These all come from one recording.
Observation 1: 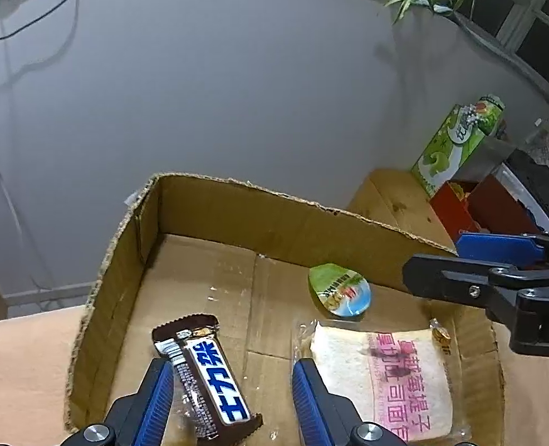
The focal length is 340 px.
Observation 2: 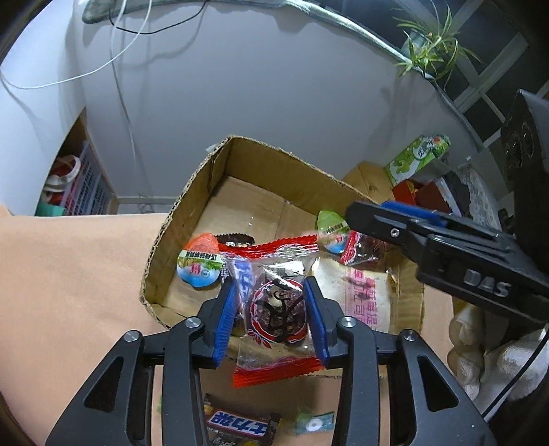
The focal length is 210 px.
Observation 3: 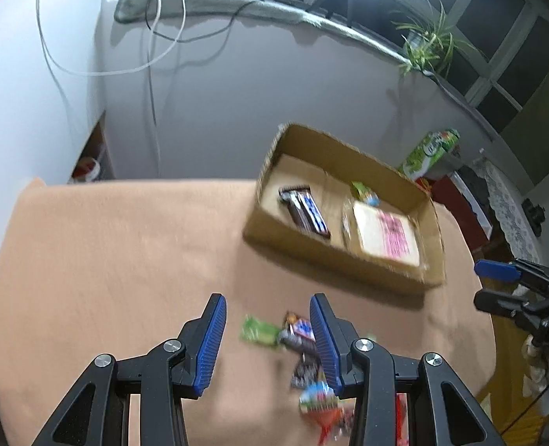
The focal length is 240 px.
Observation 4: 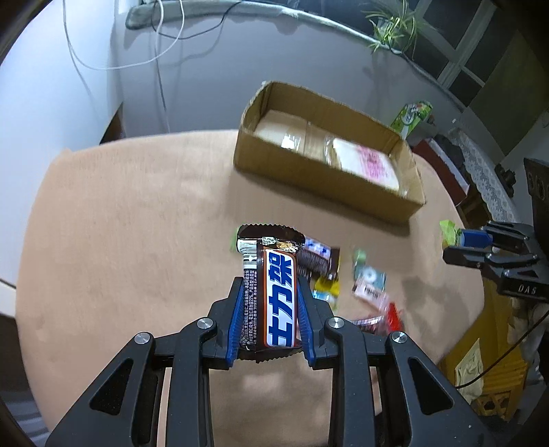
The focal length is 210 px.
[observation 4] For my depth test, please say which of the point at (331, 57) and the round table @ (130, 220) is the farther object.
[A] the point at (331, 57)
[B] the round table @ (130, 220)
A
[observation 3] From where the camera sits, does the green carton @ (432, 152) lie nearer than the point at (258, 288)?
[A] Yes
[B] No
B
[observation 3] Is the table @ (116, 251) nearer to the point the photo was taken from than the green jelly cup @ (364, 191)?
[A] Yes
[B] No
A
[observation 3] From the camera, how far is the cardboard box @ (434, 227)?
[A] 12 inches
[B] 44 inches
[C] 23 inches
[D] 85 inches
A
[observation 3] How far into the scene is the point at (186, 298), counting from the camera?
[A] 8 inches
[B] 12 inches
A
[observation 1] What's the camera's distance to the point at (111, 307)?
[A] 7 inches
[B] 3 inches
A
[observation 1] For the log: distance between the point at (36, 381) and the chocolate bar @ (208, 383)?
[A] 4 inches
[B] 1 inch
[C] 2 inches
A
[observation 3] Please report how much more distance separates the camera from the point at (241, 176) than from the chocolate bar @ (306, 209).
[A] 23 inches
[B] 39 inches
A
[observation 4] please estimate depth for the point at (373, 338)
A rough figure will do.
3 inches
